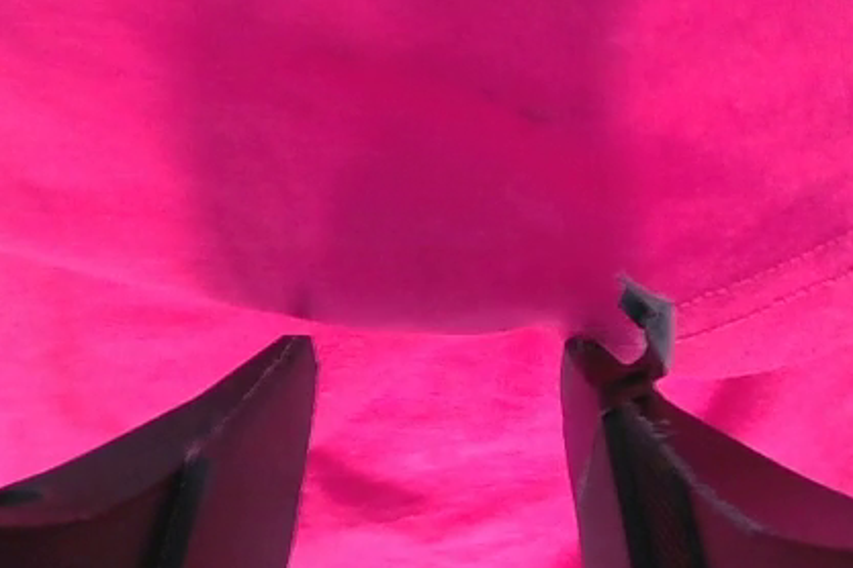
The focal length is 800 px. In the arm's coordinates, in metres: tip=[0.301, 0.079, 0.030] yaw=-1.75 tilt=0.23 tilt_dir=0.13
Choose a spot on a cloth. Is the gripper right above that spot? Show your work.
Cloth: pixel (185, 68)
Going straight down, the gripper lands at: (439, 313)
Gap right in the image ≈ -0.044 m
Gap up in the image ≈ 0.048 m
Image right, in the arm's axes = (cos(yaw), sin(yaw)) = (cos(-1.75), sin(-1.75)) = (-0.178, -0.984)
Image up, in the arm's axes = (-sin(yaw), cos(yaw)) = (0.984, -0.178)
Move = gap right × image right + gap up × image up = -0.044 × (-0.178, -0.984) + 0.048 × (0.984, -0.178) = (0.055, 0.035) m
New position = tip + move = (0.301, 0.079) + (0.055, 0.035) = (0.356, 0.114) m
Distance to move = √(0.055² + 0.035²) = 0.065 m
Lined up (within 0.02 m)? 0.065 ≥ 0.02, so no
